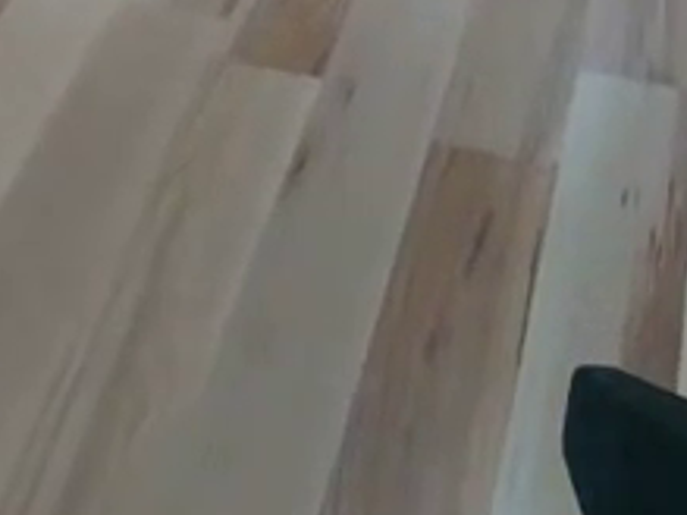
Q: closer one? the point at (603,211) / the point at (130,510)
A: the point at (130,510)
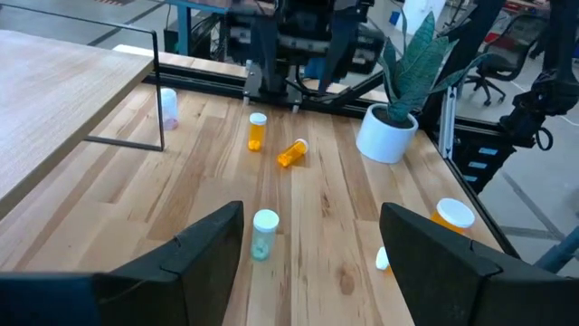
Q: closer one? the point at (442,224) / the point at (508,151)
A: the point at (442,224)
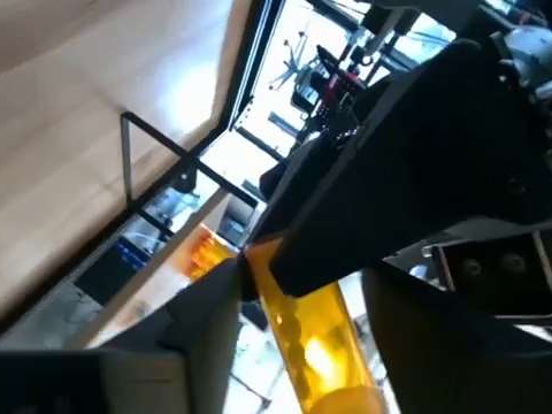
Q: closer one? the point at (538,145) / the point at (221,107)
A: the point at (538,145)
